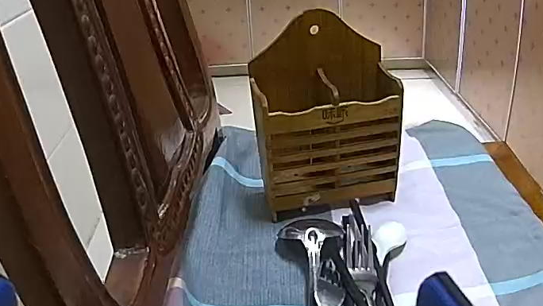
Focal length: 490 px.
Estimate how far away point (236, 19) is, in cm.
198.4
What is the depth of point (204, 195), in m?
0.52
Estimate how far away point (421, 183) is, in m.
0.51
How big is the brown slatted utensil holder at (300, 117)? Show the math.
True span ≈ 20.1 cm
Opposite edges: (314, 10), (343, 203)
Span in the image = √((343 − 314)² + (203 − 10)²) = 195 px
